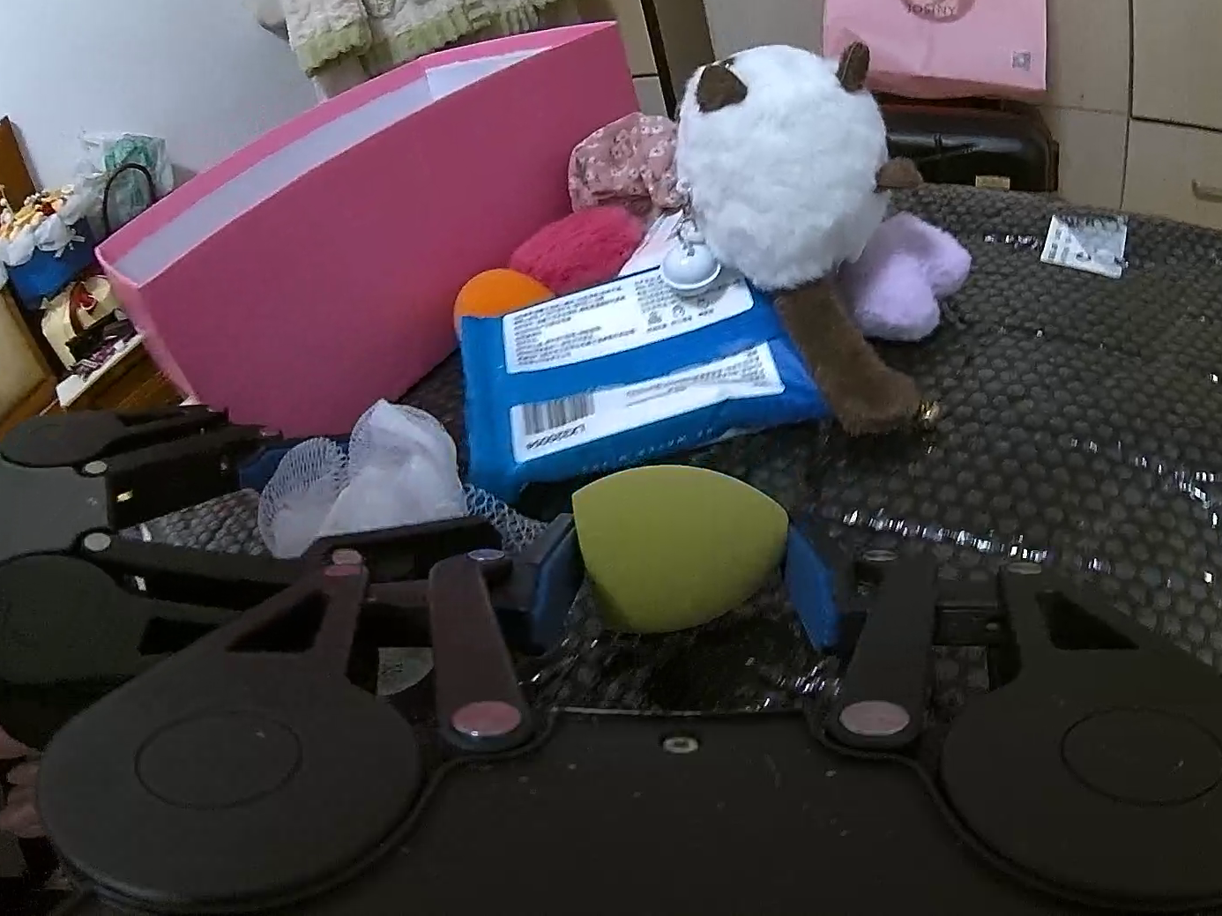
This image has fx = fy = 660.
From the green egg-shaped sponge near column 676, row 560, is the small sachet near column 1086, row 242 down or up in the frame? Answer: up
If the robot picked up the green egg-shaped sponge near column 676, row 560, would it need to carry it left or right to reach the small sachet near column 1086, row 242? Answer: right
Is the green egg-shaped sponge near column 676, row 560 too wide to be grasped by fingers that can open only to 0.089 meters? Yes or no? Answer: No
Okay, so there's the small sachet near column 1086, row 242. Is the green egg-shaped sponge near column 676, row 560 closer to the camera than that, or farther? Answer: closer
